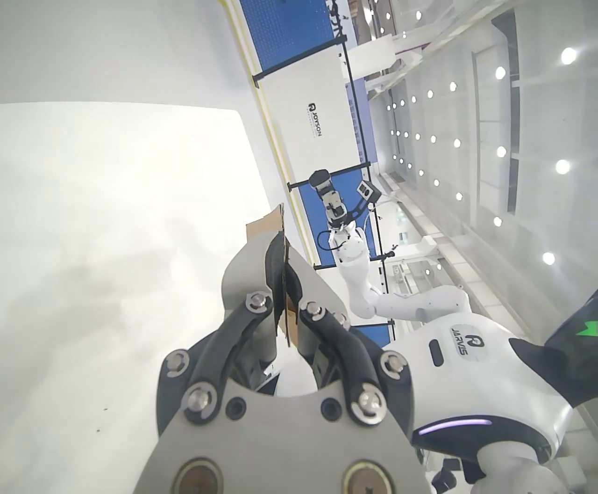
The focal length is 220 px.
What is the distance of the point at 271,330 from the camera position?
9.1 cm

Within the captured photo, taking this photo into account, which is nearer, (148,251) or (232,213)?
(148,251)

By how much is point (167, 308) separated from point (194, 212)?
8.04 inches

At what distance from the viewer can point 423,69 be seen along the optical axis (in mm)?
4729

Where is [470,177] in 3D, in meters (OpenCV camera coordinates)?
(3.911, -1.563, 4.542)

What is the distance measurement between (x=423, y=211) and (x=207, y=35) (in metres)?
6.67

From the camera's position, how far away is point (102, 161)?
30.0 cm

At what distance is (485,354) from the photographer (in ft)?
1.34

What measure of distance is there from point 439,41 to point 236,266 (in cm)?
552.0

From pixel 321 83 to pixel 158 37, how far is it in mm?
1946

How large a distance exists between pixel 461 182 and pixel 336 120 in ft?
12.73

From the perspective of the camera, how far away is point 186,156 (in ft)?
1.55

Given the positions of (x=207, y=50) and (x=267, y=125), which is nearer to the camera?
(x=207, y=50)

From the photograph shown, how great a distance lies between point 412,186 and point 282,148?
207.00 inches

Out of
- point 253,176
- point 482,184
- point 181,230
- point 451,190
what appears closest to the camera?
point 181,230

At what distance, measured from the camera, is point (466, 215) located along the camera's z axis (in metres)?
4.99

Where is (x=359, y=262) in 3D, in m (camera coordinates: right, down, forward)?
(0.238, 0.037, 0.721)

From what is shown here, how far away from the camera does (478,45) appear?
3.21m

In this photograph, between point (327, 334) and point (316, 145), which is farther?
point (316, 145)

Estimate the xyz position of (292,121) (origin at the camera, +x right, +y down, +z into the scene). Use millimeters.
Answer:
(91, -1720, 2923)

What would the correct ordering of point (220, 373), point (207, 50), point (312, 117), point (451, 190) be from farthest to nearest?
point (451, 190) > point (312, 117) > point (207, 50) > point (220, 373)

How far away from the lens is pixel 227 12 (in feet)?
7.62

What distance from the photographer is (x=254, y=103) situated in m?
2.62
